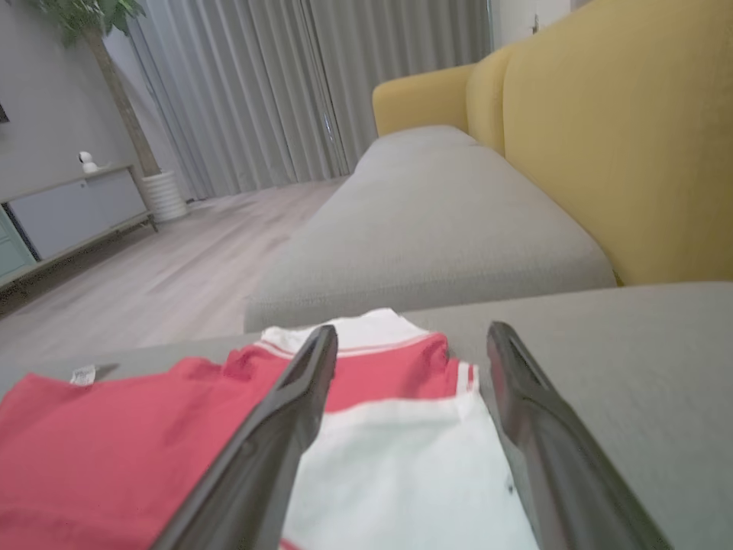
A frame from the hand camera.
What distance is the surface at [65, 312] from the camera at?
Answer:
I'd estimate 1757 millimeters.
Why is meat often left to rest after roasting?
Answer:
To help it keep its juices
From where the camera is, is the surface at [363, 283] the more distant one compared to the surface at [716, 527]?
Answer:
yep
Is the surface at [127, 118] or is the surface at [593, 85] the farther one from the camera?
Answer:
My answer is the surface at [127, 118].
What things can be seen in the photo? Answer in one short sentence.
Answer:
There is a sofa, some red and white fabric, curtains, a potted plant, a low cabinet and two gripper fingers.
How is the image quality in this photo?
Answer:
The room is evenly lit, but the picture looks slightly soft and hazy.
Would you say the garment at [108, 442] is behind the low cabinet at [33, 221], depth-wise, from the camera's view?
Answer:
nope
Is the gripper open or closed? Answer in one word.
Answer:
Open
